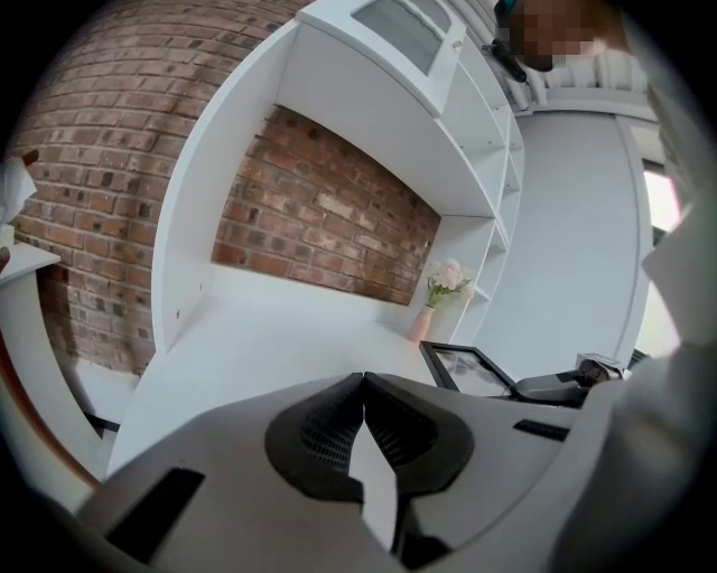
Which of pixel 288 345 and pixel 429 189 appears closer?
pixel 288 345

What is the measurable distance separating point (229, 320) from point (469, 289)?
1.937 ft

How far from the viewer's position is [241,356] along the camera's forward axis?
8.55 inches

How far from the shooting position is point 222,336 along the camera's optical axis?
234 mm

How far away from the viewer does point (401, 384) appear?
8.8cm

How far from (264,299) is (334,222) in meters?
0.312

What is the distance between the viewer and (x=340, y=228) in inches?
21.04

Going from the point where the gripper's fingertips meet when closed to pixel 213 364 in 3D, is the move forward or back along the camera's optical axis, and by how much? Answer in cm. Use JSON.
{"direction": "forward", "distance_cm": 6.7}

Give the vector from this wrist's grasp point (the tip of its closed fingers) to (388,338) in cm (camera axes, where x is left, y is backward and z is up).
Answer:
(-7.9, -40.2, -10.3)

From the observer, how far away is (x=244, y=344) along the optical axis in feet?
0.808

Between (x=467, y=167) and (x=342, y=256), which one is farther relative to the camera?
(x=342, y=256)

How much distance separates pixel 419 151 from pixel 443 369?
469 millimetres

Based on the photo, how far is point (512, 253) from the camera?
80.7cm

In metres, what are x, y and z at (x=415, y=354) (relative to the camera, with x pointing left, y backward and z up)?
(-0.159, -0.463, -0.192)

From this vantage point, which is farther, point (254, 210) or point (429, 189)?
point (429, 189)

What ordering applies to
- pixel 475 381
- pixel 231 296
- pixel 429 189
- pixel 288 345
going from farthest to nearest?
pixel 429 189 > pixel 231 296 > pixel 288 345 > pixel 475 381

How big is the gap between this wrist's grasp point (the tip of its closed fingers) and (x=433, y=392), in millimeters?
45

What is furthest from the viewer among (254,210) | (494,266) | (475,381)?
(494,266)

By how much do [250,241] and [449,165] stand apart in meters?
0.560

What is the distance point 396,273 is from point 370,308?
0.738ft

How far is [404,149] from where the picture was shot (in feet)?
1.147

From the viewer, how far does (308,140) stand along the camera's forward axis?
1.272ft

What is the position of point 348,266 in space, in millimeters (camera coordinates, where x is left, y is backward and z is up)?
(40, -598, 77)

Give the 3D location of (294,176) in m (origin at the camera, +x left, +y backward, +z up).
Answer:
(0.186, -0.409, 0.317)

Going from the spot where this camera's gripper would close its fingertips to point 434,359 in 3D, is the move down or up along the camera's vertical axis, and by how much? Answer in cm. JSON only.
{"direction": "down", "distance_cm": 4.9}

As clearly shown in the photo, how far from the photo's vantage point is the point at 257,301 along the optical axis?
0.392 metres

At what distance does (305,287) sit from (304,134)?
446 millimetres
